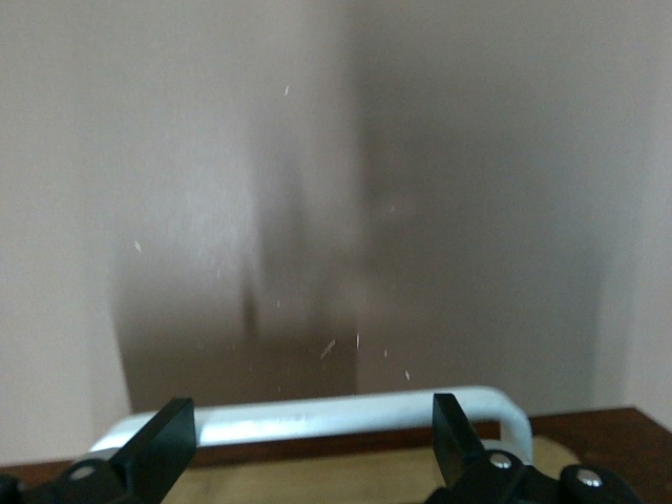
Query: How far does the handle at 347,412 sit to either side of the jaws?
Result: 1.3 cm to the right, more or less.
